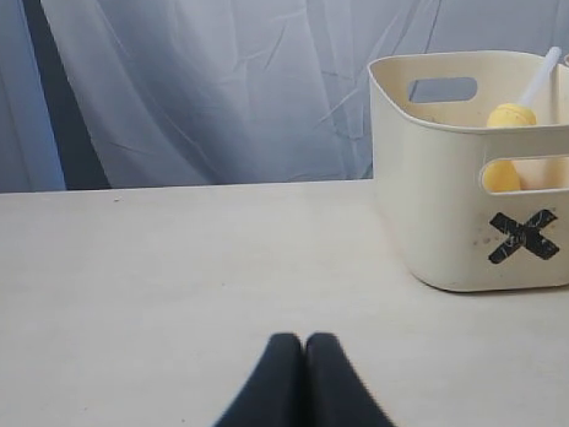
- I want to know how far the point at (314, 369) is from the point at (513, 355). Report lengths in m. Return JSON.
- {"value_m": 0.367}
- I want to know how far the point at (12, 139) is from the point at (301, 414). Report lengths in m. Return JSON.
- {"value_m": 1.093}
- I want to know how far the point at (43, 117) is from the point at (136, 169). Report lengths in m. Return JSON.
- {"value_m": 0.181}
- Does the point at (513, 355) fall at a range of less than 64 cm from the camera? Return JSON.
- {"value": true}
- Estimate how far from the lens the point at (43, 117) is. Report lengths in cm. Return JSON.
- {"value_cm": 103.1}
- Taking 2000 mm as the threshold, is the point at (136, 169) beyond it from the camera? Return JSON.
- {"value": false}
